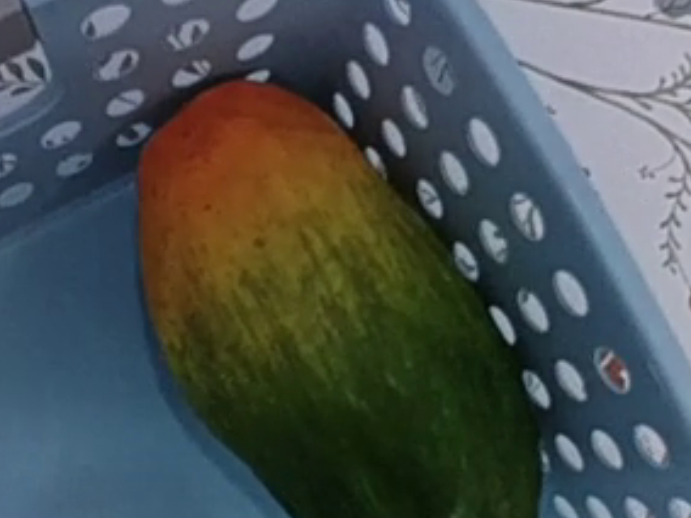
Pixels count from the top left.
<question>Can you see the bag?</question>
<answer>No.</answer>
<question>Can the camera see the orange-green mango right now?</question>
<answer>Yes.</answer>
